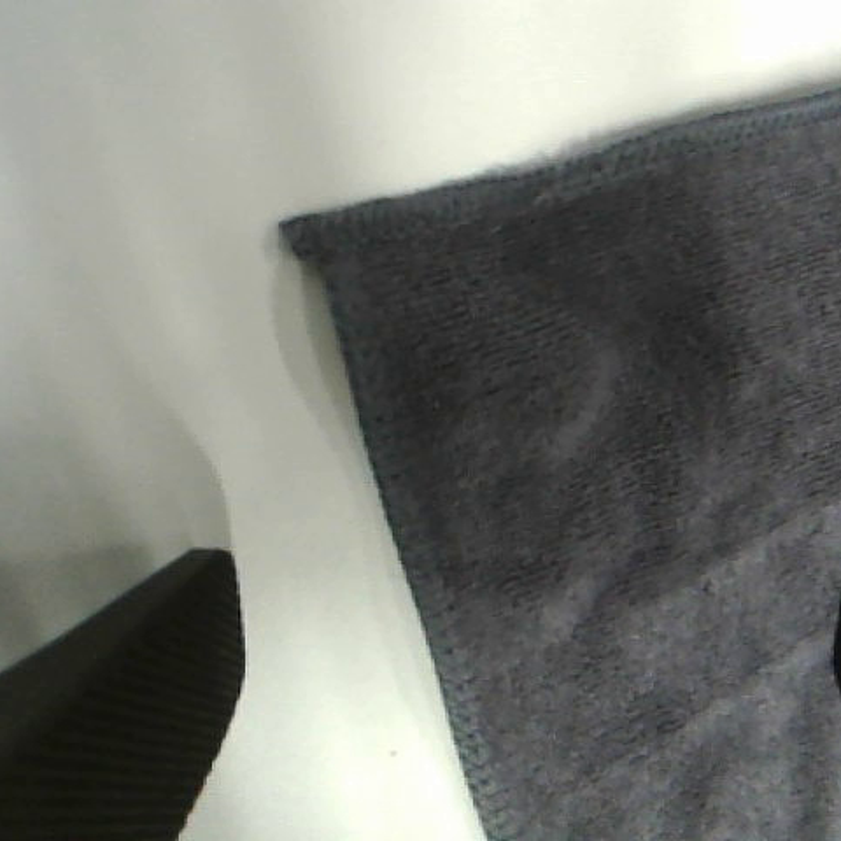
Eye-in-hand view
Tell me which way, left or right, the TCP should go for the dark charcoal towel at (682, 360).
Answer:
right
If the gripper moves 100 mm in the direction it points, is it still short of the dark charcoal towel at (682, 360), or not?
Answer:
No.
In the image seen by the wrist camera, must the arm shift upward or downward to aim at the dark charcoal towel at (682, 360)?
Answer:
up
